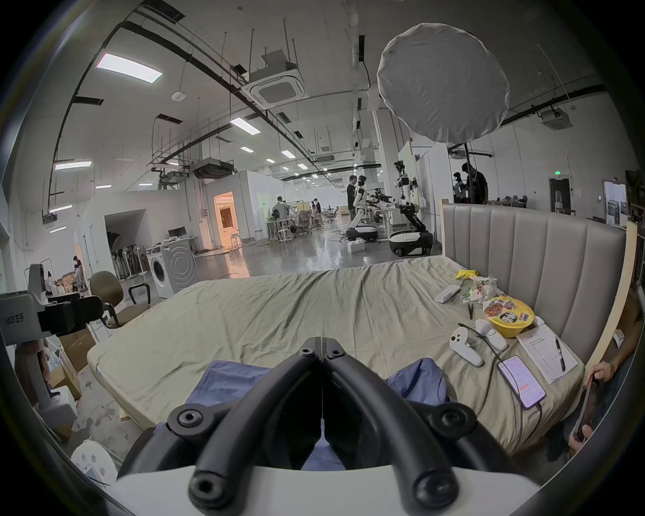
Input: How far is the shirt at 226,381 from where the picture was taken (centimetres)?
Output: 40.5 centimetres
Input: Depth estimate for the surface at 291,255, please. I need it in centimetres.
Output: 431.9 centimetres
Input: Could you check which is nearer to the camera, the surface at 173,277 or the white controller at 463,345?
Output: The white controller at 463,345
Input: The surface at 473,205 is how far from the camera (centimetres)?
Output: 74.7 centimetres
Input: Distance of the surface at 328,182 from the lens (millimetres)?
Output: 7265 millimetres
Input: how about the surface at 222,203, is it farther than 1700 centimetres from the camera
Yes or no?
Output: No
